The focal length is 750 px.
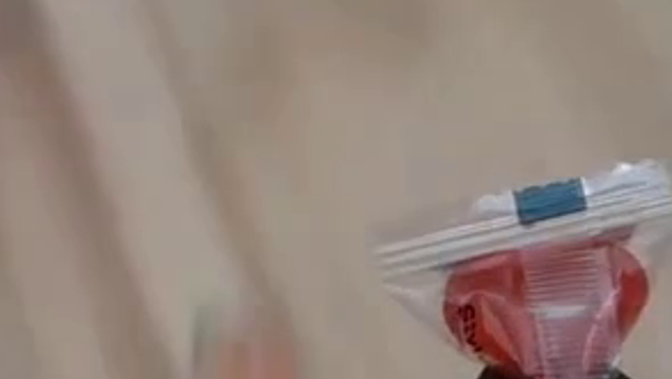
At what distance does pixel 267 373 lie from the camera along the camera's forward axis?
0.289 meters

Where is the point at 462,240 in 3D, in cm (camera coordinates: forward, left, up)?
(9.5, -1.6, -0.7)

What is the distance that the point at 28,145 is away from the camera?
1.144 ft

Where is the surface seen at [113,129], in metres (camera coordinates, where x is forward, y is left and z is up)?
(0.343, 0.093, 0.025)

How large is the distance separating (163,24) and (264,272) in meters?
0.128

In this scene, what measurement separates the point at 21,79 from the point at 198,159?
3.67 inches

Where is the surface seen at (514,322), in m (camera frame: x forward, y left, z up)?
(0.091, -0.022, -0.017)

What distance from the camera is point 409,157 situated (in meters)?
0.310

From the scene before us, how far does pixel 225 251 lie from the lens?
0.311 meters

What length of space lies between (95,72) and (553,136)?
0.203 meters

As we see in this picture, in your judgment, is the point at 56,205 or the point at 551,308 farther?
the point at 56,205

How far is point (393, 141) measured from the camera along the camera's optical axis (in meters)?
0.314

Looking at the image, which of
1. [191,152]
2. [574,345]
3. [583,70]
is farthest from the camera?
[191,152]

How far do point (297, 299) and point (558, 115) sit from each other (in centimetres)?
13.0

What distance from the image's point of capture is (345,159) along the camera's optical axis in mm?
315

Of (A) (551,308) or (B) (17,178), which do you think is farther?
(B) (17,178)

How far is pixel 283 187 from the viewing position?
1.038ft

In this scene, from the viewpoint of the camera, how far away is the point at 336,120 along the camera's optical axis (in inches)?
12.70

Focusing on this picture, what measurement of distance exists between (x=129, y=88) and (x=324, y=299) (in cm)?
13.2

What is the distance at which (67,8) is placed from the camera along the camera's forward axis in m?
0.372

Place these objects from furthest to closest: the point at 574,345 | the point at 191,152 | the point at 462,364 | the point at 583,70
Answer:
the point at 191,152 → the point at 583,70 → the point at 462,364 → the point at 574,345

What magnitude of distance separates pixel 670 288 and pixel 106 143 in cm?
24.2
